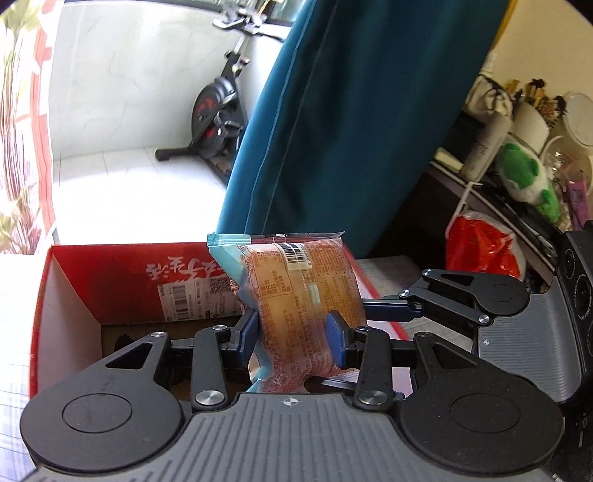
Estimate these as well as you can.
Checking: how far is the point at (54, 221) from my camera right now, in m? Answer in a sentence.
The z-distance from the camera to the point at (54, 221) is 0.671 m.
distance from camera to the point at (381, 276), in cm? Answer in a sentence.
The point at (381, 276) has a depth from the camera of 53.9 cm.
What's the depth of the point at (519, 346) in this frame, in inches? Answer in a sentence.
From where the picture was taken, the point at (519, 346) is about 4.6 in away.
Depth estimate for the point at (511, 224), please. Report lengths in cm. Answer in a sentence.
The point at (511, 224) lies at roughly 37.0 cm from the camera.
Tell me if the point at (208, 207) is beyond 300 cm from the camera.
no
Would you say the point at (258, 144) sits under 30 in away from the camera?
yes
